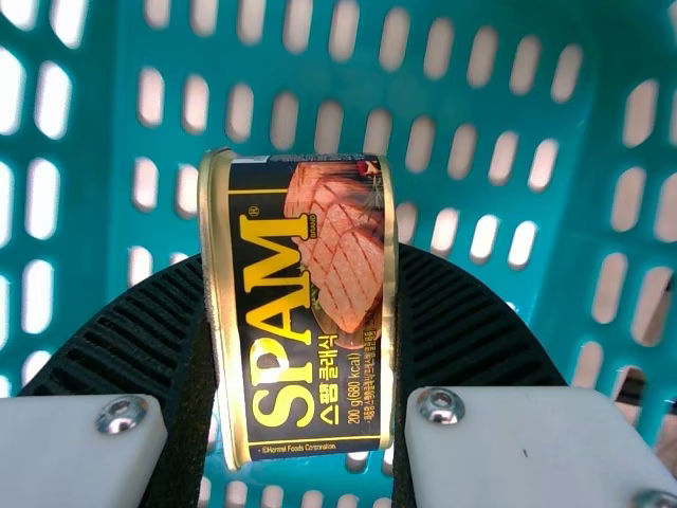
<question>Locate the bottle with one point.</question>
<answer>bottle not found</answer>
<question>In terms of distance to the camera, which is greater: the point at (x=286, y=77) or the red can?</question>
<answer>no red can in view</answer>
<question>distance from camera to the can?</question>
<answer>about 10.4 centimetres</answer>
